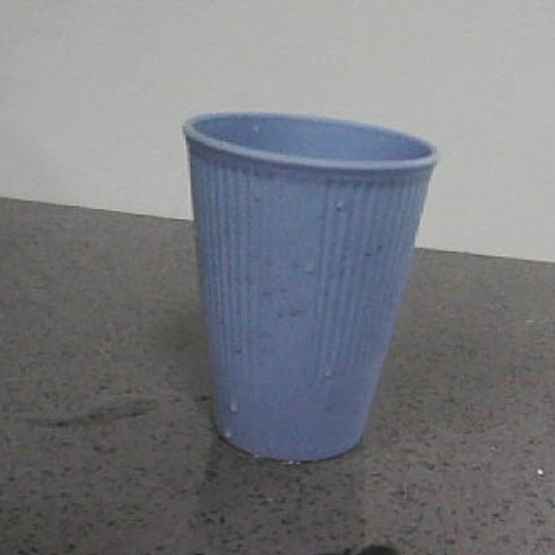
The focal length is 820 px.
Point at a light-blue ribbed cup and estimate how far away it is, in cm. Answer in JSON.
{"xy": [306, 287], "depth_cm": 25.1}
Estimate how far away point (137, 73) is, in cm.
51.0
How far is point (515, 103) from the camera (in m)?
0.508
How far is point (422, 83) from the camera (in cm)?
50.5
